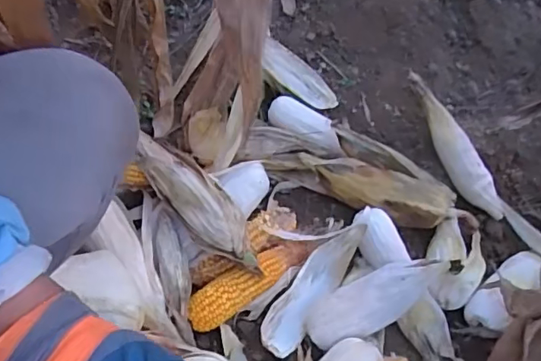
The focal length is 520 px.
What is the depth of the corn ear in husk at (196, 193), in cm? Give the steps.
Edge pixels: (139, 134), (257, 268)
Real size: about 24.2 cm
Size in pixels = sqrt((257 - 139)^2 + (268 - 134)^2) = 179 px
Depth = focal length * real size / size in pixels = 520 * 24.2 / 179 = 70.3 cm
